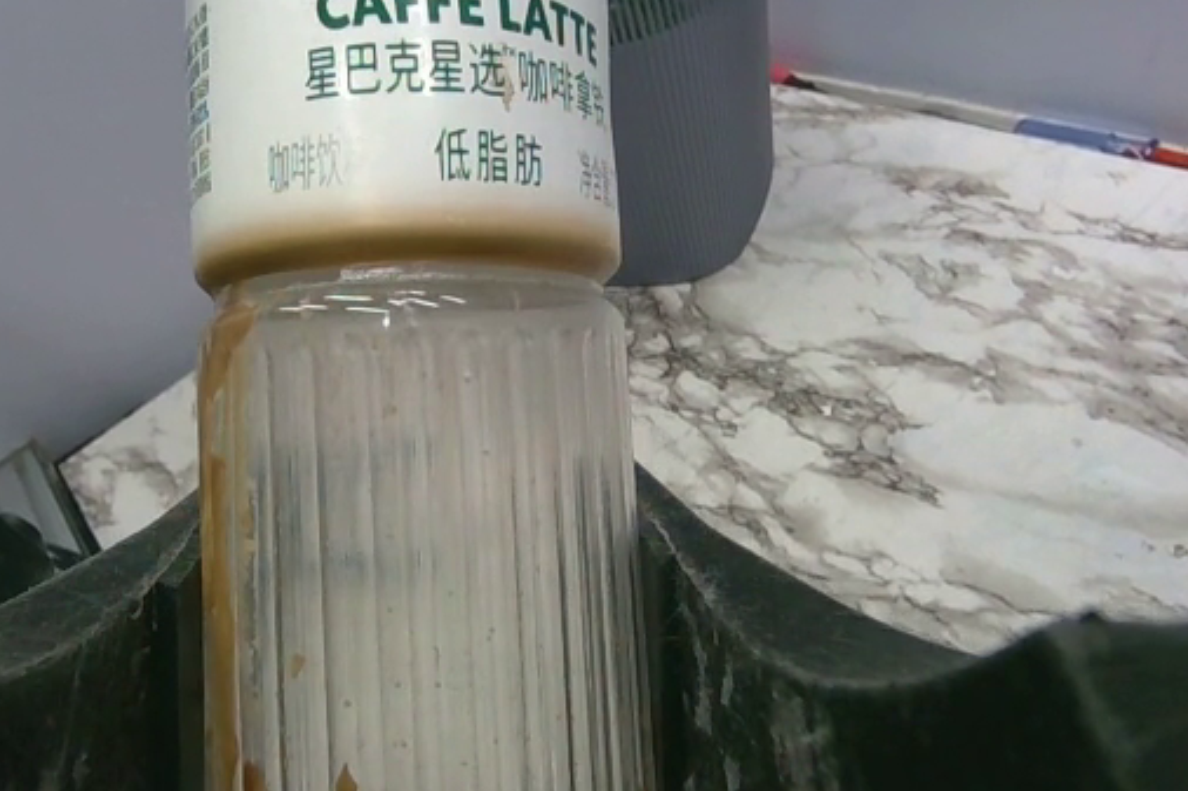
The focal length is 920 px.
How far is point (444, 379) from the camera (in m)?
0.09
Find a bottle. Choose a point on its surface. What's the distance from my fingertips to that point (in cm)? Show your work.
Where the fingertips would meet: pixel (450, 477), depth ≈ 14.9 cm
Bottle: pixel (423, 656), depth ≈ 8.5 cm
Ahead = object depth - fingertip depth = 8.5 - 14.9 = -6.4 cm
Right of the fingertips ≈ 0.0 cm
Down from the fingertips ≈ 0.8 cm
Straight-line distance = sqrt(ahead^2 + right^2 + down^2) = sqrt((-6.4)^2 + 0.0^2 + 0.8^2) = 6.4 cm
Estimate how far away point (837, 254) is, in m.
0.65
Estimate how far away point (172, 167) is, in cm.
78.1
